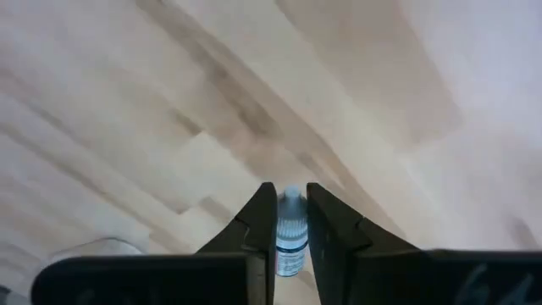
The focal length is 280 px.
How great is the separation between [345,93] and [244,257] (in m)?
0.134

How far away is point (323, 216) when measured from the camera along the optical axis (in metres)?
0.082

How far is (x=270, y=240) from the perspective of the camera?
0.064m

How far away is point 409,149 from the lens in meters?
0.169

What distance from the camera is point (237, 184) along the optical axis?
0.209 meters

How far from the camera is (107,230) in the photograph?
27.3cm

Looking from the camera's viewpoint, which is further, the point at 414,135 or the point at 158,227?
the point at 158,227

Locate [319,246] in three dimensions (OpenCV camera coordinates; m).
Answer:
(0.016, 0.030, 0.088)

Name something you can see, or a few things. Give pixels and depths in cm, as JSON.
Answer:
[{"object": "small food coloring bottle", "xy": [289, 230], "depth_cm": 10.1}]

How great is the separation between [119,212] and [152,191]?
5.2 cm

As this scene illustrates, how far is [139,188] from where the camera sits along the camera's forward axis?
22.8cm

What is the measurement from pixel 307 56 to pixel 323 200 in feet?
0.281

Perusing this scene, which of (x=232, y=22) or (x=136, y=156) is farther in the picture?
(x=136, y=156)

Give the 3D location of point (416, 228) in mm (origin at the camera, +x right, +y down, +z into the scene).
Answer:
(112, 59, 209)

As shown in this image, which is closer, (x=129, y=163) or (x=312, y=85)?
(x=312, y=85)

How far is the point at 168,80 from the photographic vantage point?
16.5 cm

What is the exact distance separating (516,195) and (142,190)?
0.890 ft

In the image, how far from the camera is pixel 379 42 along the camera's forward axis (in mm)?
136
